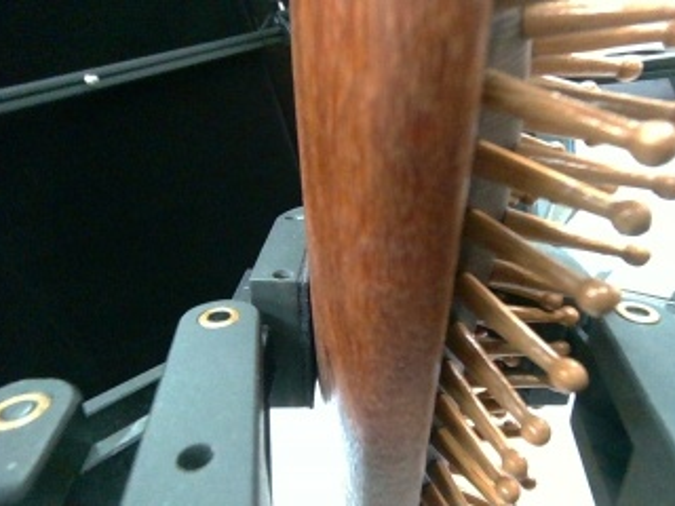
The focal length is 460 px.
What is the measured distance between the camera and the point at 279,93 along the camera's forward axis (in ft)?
4.292

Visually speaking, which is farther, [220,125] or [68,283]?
[220,125]

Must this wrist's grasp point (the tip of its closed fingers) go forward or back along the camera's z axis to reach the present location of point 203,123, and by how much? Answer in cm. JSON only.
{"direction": "forward", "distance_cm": 108.0}

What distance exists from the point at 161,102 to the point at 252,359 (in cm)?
118.0

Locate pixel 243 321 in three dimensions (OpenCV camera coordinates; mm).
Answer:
(-15, 11, 75)

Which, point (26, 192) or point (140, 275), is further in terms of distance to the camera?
point (140, 275)

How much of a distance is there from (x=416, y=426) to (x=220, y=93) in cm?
125.1

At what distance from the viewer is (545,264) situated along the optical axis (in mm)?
63

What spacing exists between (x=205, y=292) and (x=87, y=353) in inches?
12.37

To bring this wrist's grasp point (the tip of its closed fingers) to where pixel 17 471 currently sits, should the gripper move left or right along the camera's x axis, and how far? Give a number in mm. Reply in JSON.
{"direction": "left", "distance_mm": 51}

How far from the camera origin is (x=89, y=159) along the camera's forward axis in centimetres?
104.9

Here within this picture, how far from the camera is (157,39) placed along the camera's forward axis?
3.577ft

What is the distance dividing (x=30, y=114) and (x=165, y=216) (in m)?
0.346

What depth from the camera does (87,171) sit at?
1051 millimetres

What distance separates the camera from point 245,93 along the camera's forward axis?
4.094 ft

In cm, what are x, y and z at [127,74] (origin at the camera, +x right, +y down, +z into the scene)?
(-46.1, -39.4, 103.8)

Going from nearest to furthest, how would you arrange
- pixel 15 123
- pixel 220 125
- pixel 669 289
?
pixel 15 123 → pixel 220 125 → pixel 669 289

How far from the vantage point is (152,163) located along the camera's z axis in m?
1.136

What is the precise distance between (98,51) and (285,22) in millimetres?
473

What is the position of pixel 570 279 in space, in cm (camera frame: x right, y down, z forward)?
(3.3, 0.4, 6.2)

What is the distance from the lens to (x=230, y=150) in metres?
1.255

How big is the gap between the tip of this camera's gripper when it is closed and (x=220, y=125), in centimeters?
120.3

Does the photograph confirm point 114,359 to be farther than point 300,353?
Yes

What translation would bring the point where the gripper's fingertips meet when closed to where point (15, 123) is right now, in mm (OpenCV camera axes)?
(-653, -264, 837)

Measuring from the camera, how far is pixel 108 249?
112.3 centimetres

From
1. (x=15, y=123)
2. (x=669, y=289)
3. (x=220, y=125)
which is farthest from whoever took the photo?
(x=669, y=289)

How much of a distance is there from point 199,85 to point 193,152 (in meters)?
0.167
